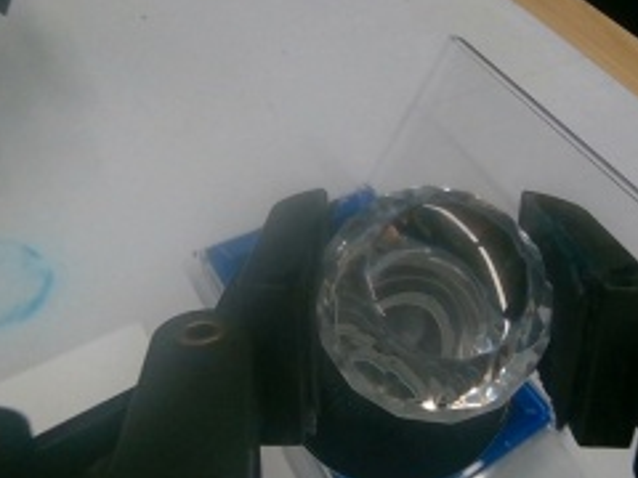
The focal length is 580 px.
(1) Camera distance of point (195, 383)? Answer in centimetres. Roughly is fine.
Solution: 6 centimetres.
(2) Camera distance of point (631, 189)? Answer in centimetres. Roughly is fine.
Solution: 18 centimetres.
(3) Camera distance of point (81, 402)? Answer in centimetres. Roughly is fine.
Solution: 22 centimetres.
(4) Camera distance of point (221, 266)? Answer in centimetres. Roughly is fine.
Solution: 25 centimetres.
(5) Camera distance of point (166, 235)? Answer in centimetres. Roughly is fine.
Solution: 27 centimetres.
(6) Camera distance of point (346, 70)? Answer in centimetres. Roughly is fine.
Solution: 36 centimetres.
